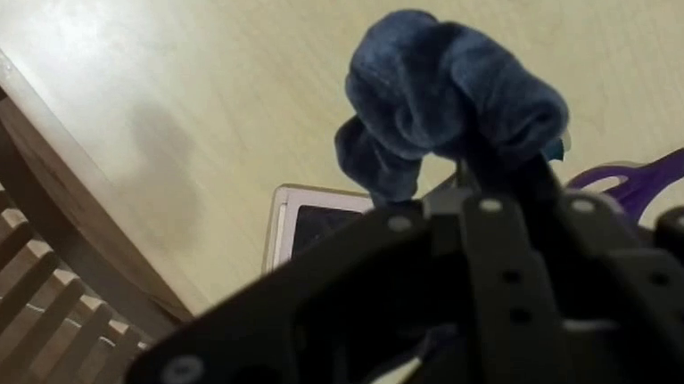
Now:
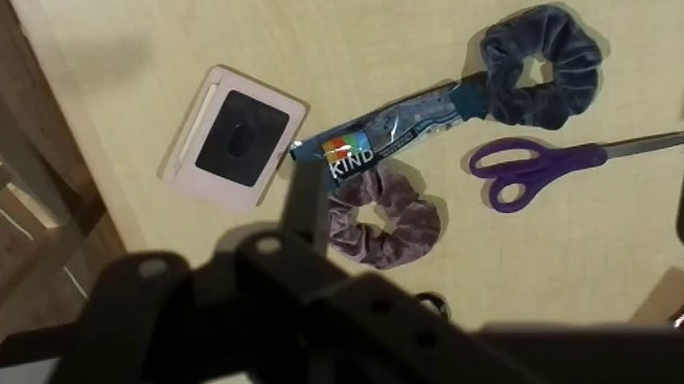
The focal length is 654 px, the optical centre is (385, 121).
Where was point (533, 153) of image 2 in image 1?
[621, 178]
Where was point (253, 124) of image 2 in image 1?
[330, 230]
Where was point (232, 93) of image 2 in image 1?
[302, 208]
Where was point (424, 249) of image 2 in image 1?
hidden
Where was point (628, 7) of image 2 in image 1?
[667, 2]
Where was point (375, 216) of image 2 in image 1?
hidden
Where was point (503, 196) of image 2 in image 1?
hidden
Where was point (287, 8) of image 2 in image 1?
[328, 112]
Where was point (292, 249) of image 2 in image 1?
on the gripper
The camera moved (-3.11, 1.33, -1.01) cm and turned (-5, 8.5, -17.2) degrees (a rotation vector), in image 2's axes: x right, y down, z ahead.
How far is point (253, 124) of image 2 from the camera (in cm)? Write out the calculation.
Match in image 1: (330, 230)
Lens distortion: small
Without the rotation = (330, 230) rotated by (5, -8.5, 17.2) degrees = (211, 139)
Shift in x = 211 − 253 = -42 px
Pixels from centre = 211 − 385 = -174 px
Depth = (focal length × move right − pixels from centre × move ahead) ÷ shift = (654 × (-3.11) − (-174) × (-1.01)) ÷ (-42) = (-2033.94 − 175.74) ÷ (-42) = -2209.68 ÷ (-42) = 52.6 cm
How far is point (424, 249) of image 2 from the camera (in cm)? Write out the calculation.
Match in image 1: hidden, so can't triangulate
Estimated depth ≈ 57.3 cm
